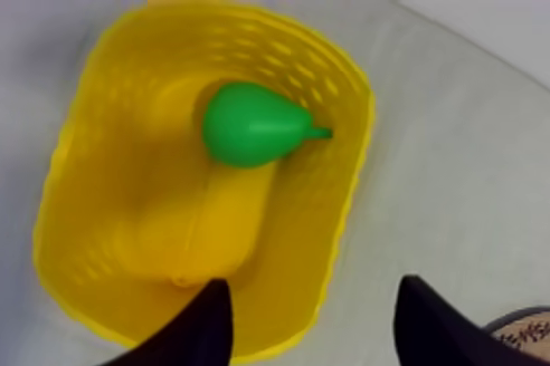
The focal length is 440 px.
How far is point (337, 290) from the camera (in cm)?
37.9
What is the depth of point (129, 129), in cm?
32.0
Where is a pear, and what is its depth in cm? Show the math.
Pixel: (250, 122)
Edge pixels: (203, 142), (295, 103)
Span in pixels = sqrt((295 - 203)**2 + (142 - 103)**2) = 100 px
Real span ~ 7.3 cm
Depth = focal length * real span / span in pixels = 440 * 7.3 / 100 = 32.1 cm
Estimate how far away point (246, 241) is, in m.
0.360
